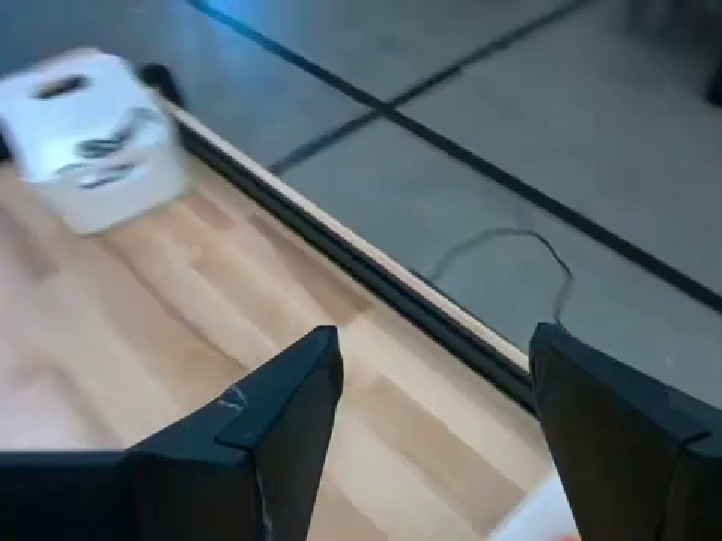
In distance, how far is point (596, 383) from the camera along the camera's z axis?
7.6 cm

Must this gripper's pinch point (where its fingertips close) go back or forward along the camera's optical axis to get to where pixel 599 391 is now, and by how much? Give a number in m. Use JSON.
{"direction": "back", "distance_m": 0.033}

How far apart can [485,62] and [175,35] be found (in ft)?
5.120

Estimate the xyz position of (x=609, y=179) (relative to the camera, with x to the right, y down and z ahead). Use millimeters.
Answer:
(927, -339, 1749)

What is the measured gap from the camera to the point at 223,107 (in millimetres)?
2111

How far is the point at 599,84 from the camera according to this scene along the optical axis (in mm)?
2147

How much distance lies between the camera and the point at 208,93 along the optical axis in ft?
7.157

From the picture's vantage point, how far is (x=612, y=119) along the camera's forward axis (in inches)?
77.97

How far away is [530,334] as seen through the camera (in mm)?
1365

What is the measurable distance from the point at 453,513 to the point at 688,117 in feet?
7.397

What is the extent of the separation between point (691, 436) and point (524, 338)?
1376 millimetres

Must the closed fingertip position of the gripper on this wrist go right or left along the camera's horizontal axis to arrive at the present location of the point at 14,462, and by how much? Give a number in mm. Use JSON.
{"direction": "left", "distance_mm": 43}

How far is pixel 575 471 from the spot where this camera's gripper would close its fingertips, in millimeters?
36

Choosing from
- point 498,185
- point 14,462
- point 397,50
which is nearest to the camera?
point 14,462

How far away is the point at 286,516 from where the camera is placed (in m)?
0.071

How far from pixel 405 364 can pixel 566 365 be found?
33.1cm

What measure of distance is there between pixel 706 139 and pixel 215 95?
81.35 inches

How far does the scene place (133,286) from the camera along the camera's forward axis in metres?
0.474

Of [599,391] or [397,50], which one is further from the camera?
[397,50]

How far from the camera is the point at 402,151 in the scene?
1886 mm

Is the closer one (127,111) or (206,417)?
(206,417)

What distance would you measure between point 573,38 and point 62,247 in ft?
8.671

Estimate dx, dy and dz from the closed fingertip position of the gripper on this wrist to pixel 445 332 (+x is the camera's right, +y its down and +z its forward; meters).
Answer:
(0.054, 0.035, 0.305)

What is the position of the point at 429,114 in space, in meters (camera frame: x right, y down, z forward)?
(0.290, -0.653, 2.033)

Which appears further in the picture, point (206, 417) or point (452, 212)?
point (452, 212)

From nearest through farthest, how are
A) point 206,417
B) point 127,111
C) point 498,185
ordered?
point 206,417, point 127,111, point 498,185

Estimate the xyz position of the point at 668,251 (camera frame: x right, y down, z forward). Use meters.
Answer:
(1.010, -0.062, 1.527)
